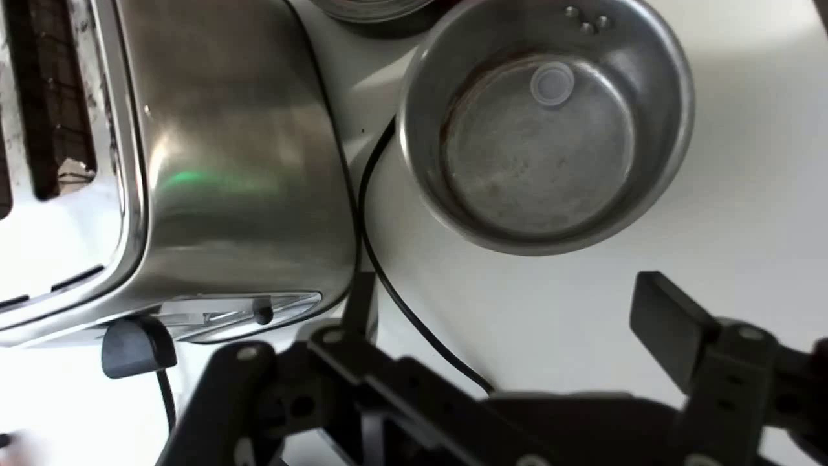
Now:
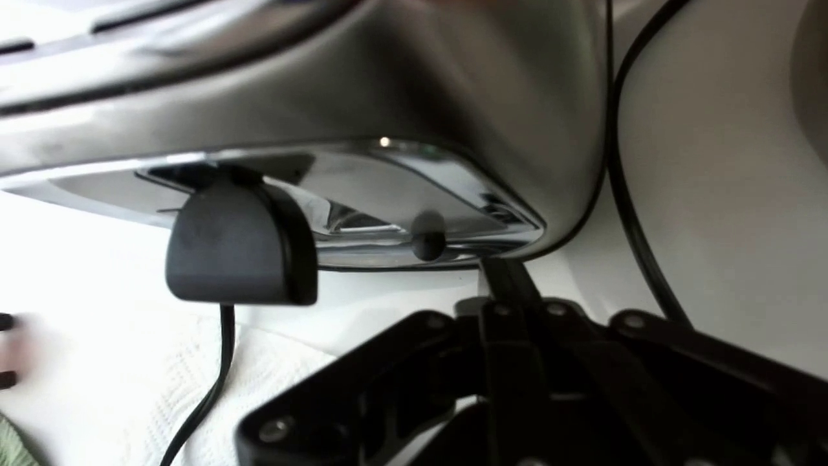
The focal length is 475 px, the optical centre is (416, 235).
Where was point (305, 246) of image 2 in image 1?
[164, 339]
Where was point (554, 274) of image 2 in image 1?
hidden
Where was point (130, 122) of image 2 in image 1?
[73, 316]
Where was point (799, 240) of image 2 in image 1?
[474, 259]
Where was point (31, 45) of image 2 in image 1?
[28, 298]
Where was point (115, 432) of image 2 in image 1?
out of view
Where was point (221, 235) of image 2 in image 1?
[124, 344]
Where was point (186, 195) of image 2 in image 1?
[105, 329]
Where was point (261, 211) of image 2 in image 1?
[138, 329]
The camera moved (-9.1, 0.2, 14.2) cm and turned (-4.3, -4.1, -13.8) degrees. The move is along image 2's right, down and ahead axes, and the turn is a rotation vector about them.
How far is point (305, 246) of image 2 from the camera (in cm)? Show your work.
In image 1: (164, 339)
Lens distortion: small
Corrected for the turn = (164, 339) rotated by (4.3, 4.1, 13.8) degrees = (195, 243)
Parallax in x = 195 - 305 = -110 px
Pixels from centre = 195 - 416 = -221 px
Depth = (focal length · move right - pixels from centre · move ahead) / parallax = (475 · (-9.1) - (-221) · 14.2) / (-110) = (-4322.5 - (-3138.2)) / (-110) = -1184.3 / (-110) = 10.8 cm
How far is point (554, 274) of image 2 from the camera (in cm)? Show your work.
In image 1: hidden, so can't triangulate
Depth ≈ 22.2 cm
